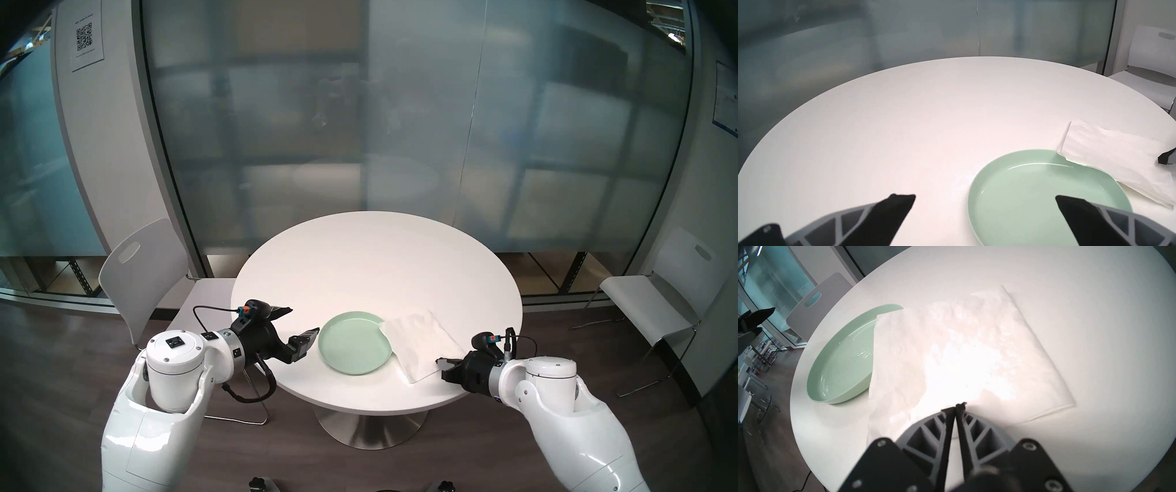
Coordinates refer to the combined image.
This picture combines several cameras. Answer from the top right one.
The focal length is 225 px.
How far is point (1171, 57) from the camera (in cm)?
150.2
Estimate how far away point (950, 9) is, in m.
0.90
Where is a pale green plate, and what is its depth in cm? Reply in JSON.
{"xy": [1035, 216], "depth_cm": 25.7}
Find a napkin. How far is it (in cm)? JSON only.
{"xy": [1115, 153], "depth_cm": 35.2}
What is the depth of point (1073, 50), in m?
1.56
